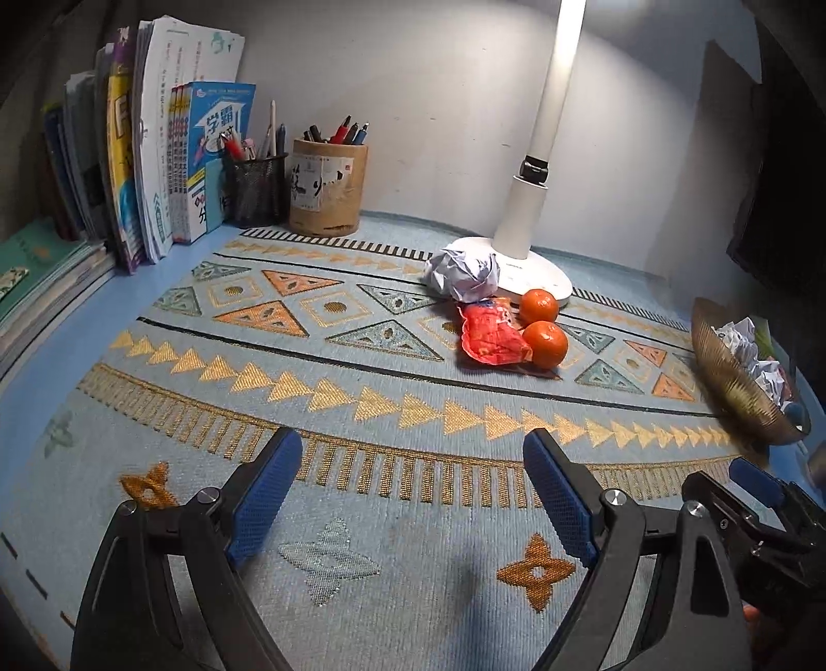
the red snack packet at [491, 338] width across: 4.4 centimeters
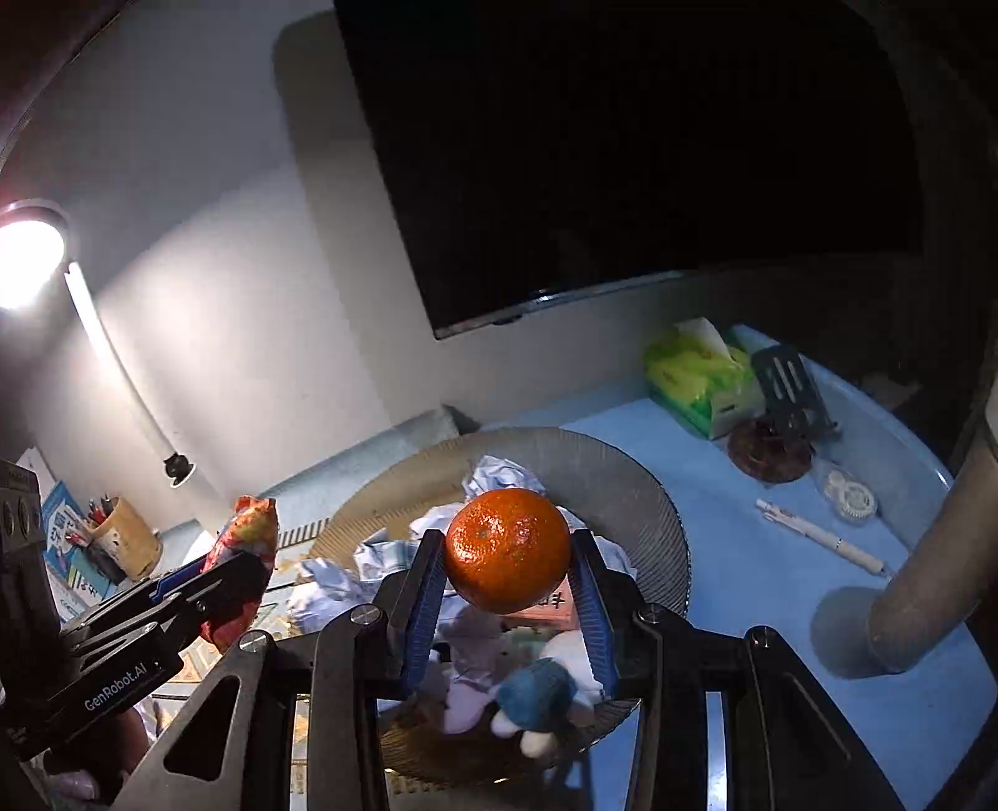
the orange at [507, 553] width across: 3.9 centimeters
